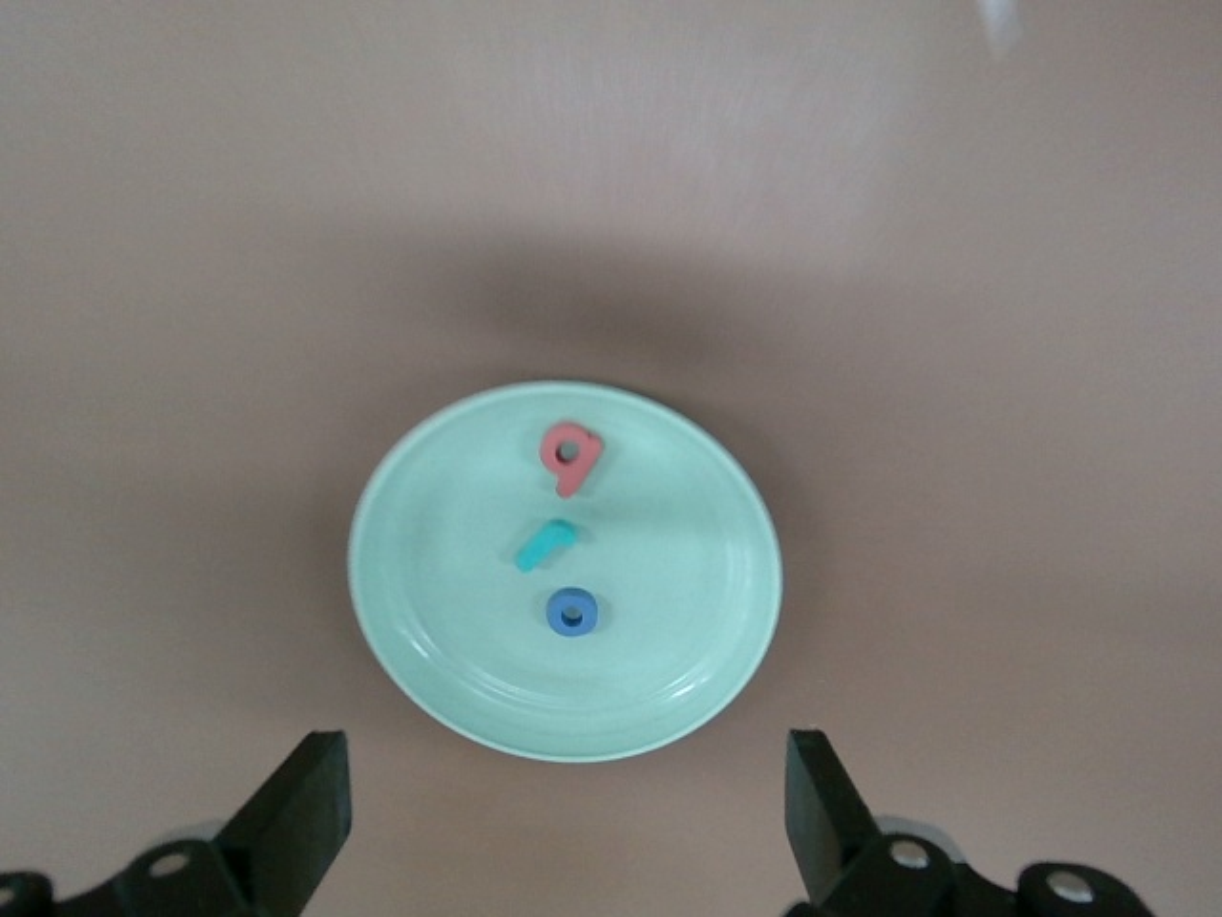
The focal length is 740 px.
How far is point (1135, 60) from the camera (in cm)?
28.2
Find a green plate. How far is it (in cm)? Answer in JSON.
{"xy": [676, 554], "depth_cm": 35.5}
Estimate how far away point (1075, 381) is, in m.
0.326
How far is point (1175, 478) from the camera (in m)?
0.340
